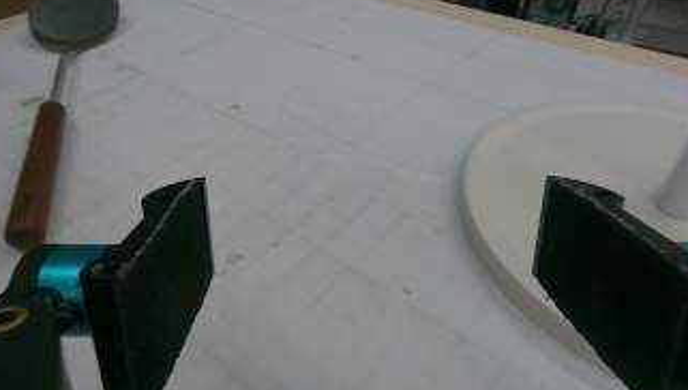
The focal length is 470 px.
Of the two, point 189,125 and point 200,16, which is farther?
point 200,16

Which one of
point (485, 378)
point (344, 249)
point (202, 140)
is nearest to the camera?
point (485, 378)

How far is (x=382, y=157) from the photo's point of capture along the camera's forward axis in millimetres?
284

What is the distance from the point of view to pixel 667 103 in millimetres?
331

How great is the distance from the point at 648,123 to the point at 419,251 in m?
0.177

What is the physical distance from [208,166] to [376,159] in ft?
0.332

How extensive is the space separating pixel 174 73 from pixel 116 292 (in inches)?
13.62

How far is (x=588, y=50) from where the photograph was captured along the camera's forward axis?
1.342 ft

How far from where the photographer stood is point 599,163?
0.257m

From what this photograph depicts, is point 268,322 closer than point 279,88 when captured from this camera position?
Yes

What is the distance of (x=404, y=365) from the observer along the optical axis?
18.2 centimetres

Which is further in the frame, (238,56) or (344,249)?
(238,56)

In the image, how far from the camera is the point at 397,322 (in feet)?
0.644

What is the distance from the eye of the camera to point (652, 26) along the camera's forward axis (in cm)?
203.4

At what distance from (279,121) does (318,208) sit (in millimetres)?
93

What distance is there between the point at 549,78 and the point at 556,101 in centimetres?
3.6

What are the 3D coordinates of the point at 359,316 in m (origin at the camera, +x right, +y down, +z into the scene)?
(0.006, 0.051, 0.199)

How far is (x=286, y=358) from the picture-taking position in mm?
184

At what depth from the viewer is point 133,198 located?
25.6cm

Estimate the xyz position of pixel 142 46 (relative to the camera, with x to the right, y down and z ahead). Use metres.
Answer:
(-0.185, -0.137, 0.416)

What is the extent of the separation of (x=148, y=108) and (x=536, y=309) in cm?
28.3

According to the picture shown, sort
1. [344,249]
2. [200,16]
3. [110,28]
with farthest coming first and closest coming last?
[200,16] → [110,28] → [344,249]

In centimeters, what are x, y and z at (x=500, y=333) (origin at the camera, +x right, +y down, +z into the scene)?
(6.4, 5.6, 19.3)
